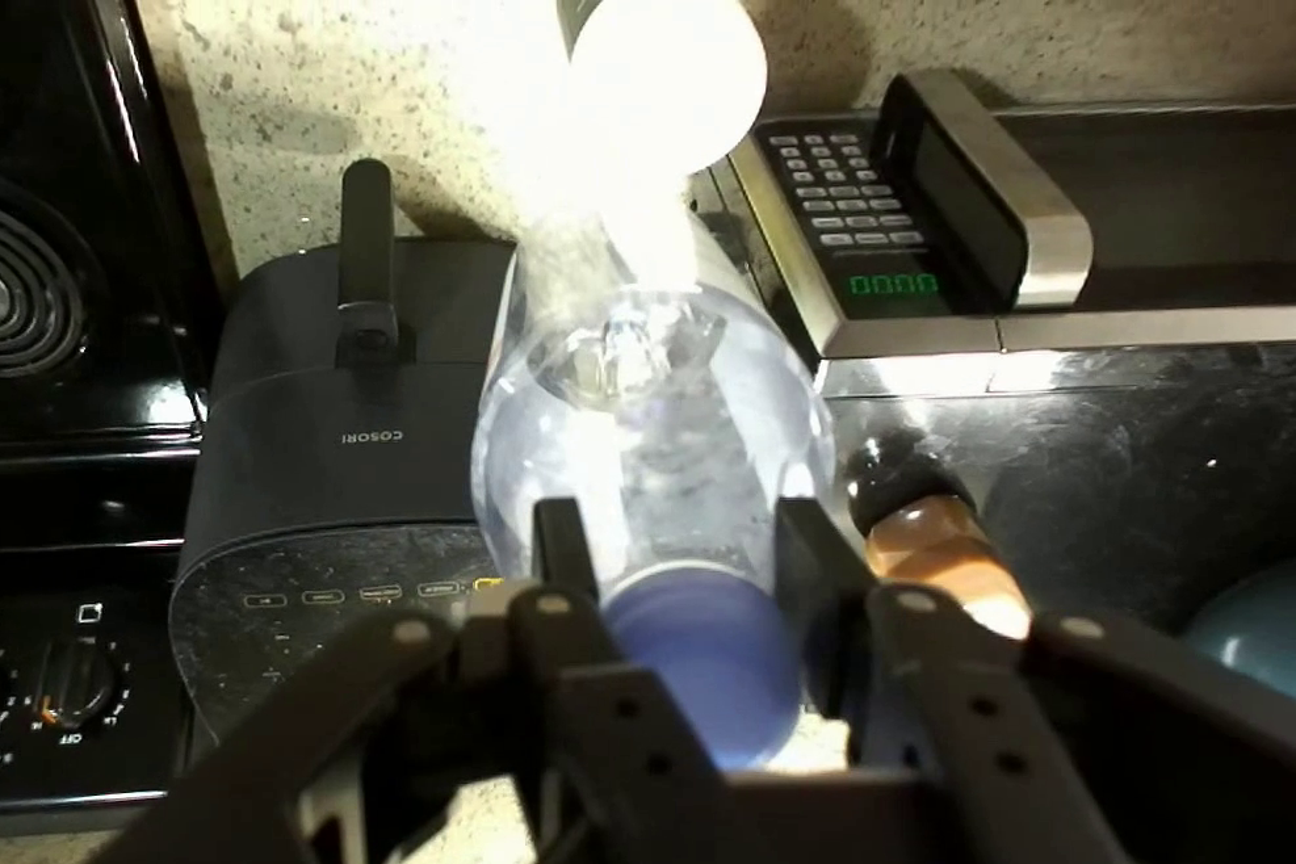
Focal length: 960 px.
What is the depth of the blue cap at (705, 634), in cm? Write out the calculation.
Real span ≈ 3.2 cm
Opposite edges: (655, 574), (790, 736)
Span in the image = √((790 − 655)² + (736 − 574)²) = 211 px
Depth = focal length × real span / span in the image = 960 × 3.2 / 211 = 14.6 cm
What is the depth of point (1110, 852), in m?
0.076
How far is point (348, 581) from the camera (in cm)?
52.8
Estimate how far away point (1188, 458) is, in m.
0.522
